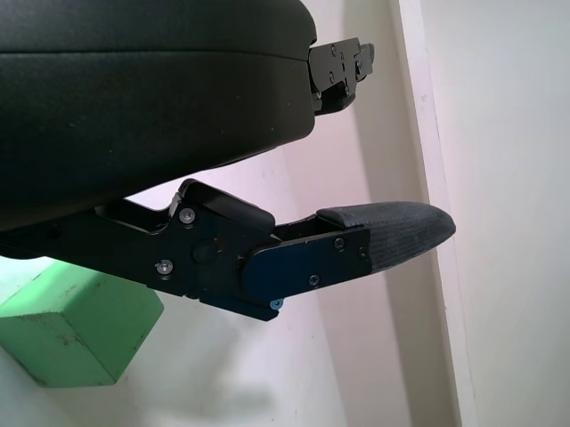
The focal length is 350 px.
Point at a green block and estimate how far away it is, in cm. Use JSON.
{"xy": [74, 326], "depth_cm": 13.2}
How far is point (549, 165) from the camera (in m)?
0.48
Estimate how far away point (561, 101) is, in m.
0.47
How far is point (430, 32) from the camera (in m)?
0.48
